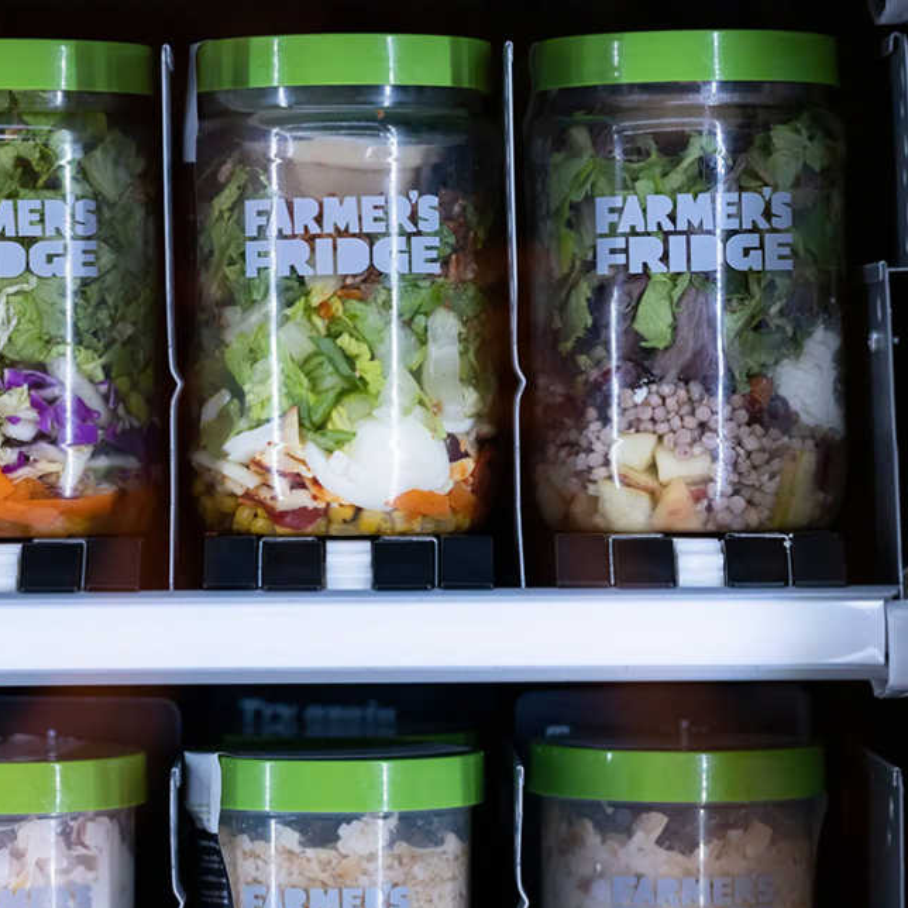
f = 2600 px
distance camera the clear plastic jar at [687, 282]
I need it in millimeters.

871 mm

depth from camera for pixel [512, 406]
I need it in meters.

0.918 m

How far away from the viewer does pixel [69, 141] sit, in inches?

35.1 in

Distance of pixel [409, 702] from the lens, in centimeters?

103.5 cm

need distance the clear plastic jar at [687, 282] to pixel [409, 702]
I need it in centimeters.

23.9 cm

